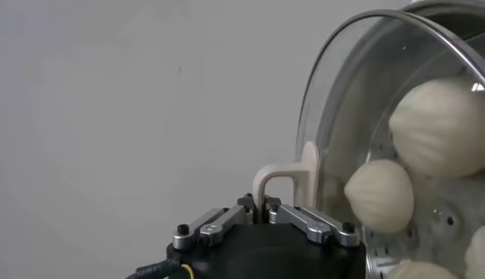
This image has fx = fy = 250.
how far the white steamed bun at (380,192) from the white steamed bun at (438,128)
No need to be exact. approximately 9 centimeters
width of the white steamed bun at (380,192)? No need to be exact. approximately 6 centimeters
